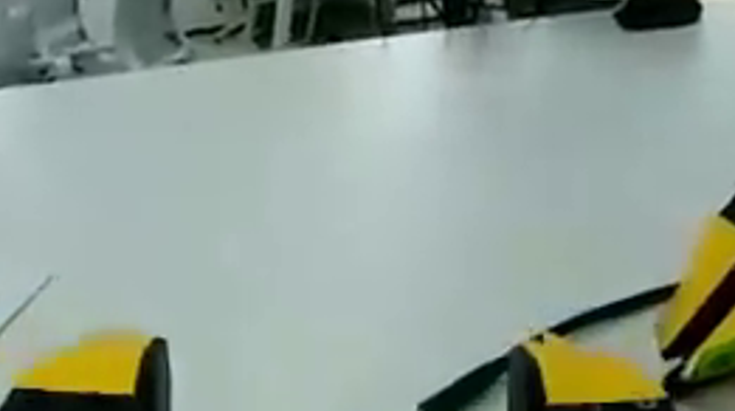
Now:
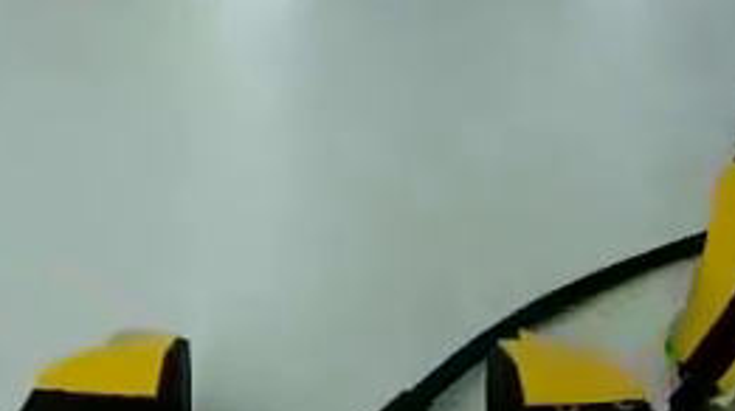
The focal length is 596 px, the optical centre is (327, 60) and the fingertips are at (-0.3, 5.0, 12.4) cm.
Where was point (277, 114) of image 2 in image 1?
[416, 190]
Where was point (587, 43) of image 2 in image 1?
[683, 122]
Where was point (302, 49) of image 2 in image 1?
[439, 140]
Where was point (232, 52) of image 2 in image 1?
[371, 139]
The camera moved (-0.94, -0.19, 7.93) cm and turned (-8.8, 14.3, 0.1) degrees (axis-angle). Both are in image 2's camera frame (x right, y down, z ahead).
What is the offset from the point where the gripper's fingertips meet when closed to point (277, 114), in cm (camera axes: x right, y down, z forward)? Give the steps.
Match in image 1: (416, 190)
Lens distortion: too large to triangulate
Estimated depth ≈ 25.6 cm
Right of the camera = (x - centre x) × depth / focal length = (277 - 327) × 25.6 / 596 = -2.1 cm
Down from the camera = (y - centre y) × depth / focal length = (114 - 60) × 25.6 / 596 = 2.3 cm
Offset = (right, down, depth) - fingertips = (-2.1, 2.3, 25.6) - (-0.3, 5.0, 12.4) = (-1.8, -2.7, 13.2) cm
Between the fingers? no
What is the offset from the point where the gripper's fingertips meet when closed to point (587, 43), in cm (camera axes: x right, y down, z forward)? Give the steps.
Match in image 1: (683, 122)
Lens distortion: too large to triangulate
Estimated depth ≈ 29.2 cm
Right of the camera ≈ 13.7 cm
Down from the camera ≈ -0.9 cm
Offset = (right, down, depth) - fingertips = (13.7, -0.9, 29.2) - (-0.3, 5.0, 12.4) = (14.0, -5.9, 16.8) cm
Between the fingers? no
